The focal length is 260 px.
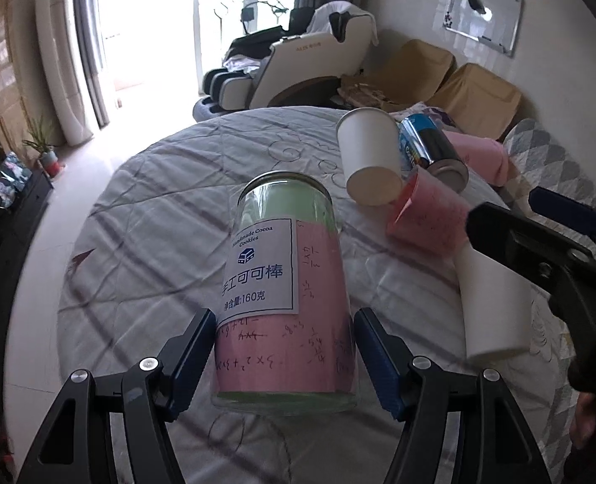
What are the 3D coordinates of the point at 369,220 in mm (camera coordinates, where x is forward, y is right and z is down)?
(225, 64, -20)

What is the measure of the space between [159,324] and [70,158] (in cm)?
229.7

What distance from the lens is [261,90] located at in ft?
4.356

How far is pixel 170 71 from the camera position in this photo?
6.507 ft

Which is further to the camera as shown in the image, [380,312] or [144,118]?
[144,118]

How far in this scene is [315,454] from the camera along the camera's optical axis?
0.106 meters

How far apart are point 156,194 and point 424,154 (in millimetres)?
280

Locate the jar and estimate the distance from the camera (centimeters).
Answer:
(285, 288), 9.9 centimeters

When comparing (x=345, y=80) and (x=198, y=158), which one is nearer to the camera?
(x=198, y=158)

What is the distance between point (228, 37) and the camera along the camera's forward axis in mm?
1818

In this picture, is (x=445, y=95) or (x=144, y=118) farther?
(x=144, y=118)

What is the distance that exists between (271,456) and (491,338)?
0.487 feet

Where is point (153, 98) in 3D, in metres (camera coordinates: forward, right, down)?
(2.096, -1.497, -1.535)

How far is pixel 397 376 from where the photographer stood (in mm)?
68

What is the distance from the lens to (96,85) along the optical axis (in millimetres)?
1448

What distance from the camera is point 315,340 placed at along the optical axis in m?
0.088

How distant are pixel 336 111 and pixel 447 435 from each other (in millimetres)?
433

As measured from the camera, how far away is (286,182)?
0.146m
